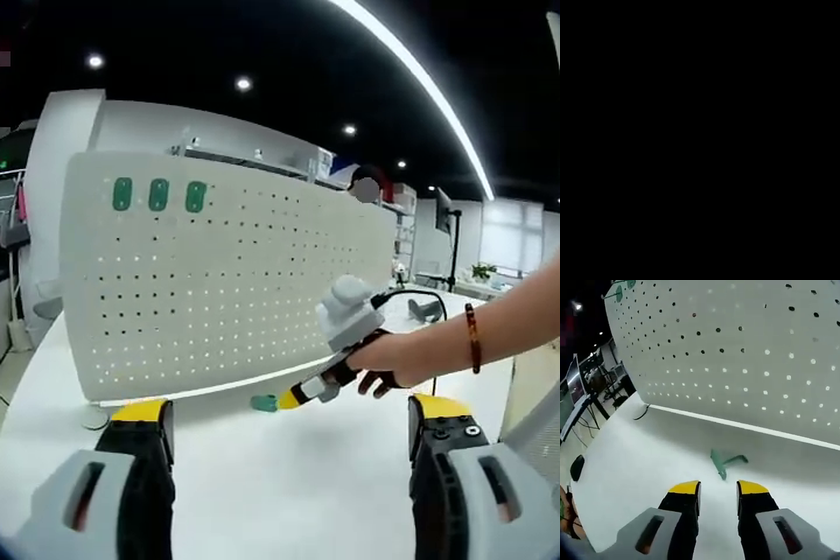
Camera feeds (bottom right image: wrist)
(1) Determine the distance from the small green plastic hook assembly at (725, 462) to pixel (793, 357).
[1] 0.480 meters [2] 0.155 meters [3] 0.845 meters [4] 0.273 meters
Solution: [2] 0.155 meters
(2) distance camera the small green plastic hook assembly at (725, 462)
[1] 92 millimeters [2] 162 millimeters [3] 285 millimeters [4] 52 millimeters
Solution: [2] 162 millimeters
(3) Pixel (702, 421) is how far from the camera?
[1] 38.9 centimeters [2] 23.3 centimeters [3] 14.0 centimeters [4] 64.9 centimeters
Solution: [2] 23.3 centimeters
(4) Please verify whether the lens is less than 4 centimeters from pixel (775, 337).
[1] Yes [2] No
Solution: [2] No
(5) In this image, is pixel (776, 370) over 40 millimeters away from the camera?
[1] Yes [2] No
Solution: [1] Yes
